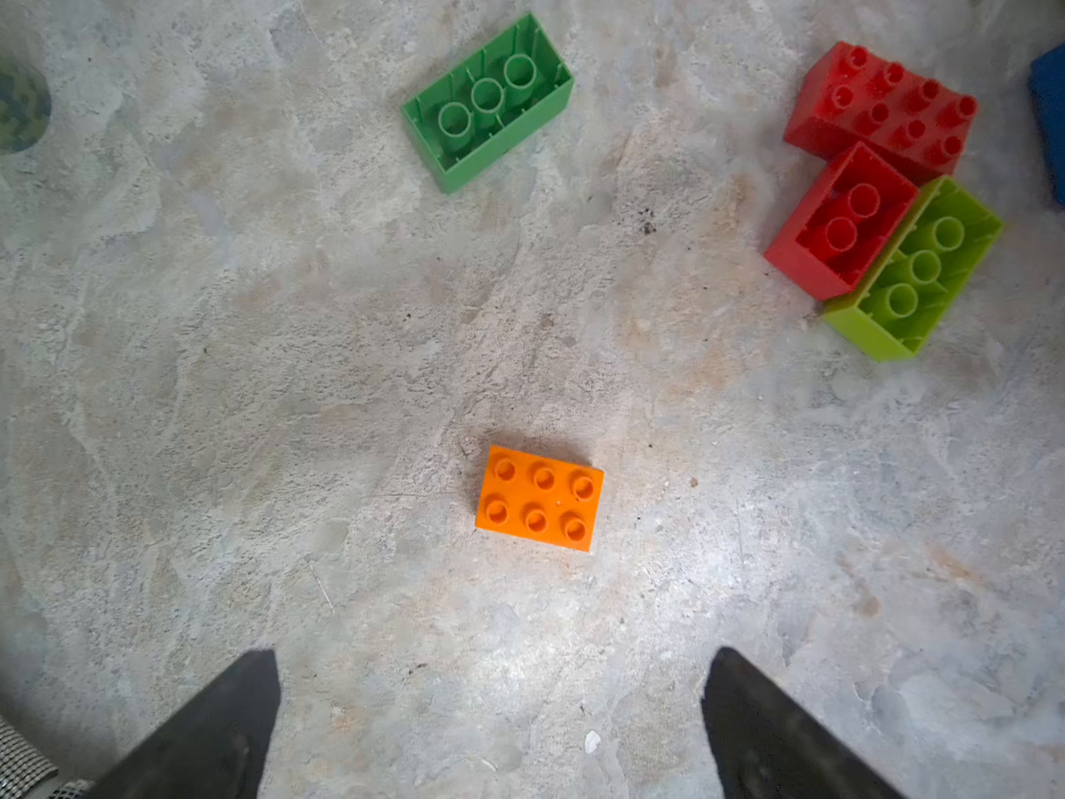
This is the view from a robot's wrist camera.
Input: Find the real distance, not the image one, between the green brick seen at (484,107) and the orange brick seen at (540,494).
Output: 15.0 cm
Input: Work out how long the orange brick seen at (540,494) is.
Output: 4.7 cm
